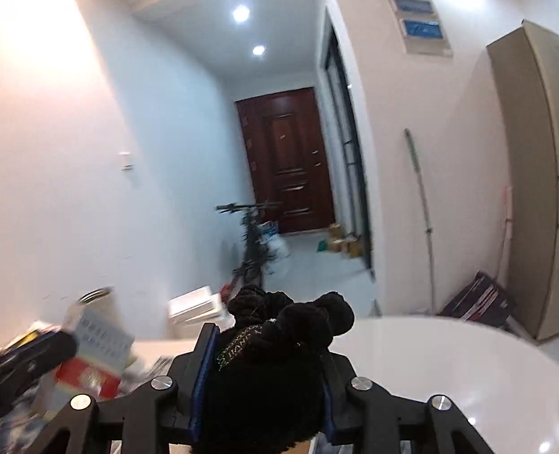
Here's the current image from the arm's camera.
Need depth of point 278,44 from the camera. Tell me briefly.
The camera is 2556 millimeters from point 278,44.
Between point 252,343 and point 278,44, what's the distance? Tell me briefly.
Just about 3216 millimeters.
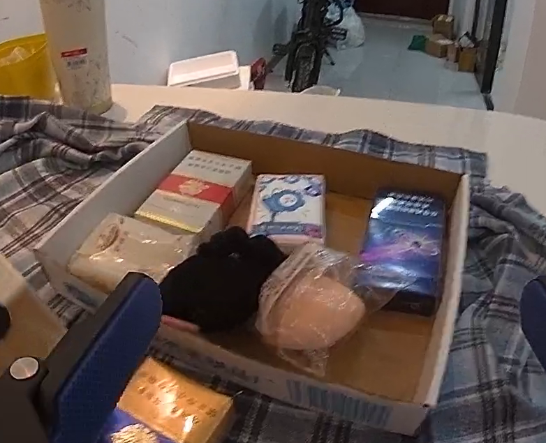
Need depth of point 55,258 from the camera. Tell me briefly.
The camera is 250 millimeters from point 55,258.
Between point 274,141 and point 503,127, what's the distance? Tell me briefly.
Just about 288 millimeters.
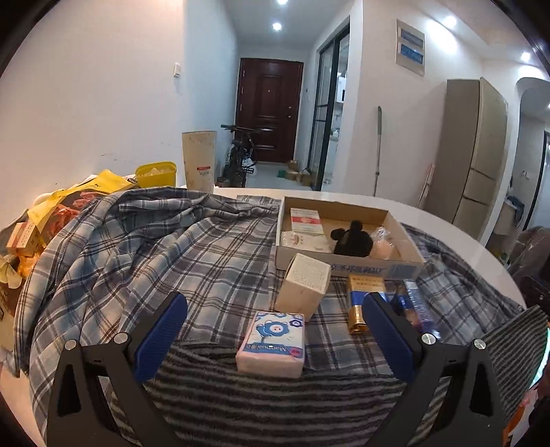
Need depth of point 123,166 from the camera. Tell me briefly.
The camera is 679 millimeters from point 123,166.
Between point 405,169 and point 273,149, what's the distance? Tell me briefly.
Just about 2881 millimeters.
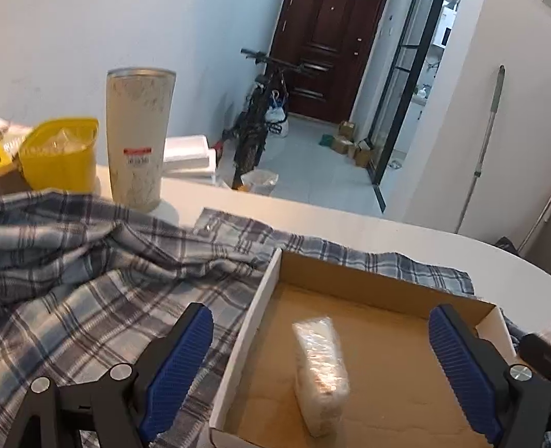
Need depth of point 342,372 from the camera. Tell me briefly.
The camera is 158 millimeters from point 342,372.
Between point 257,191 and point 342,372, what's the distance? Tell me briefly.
Just about 1447 millimeters.
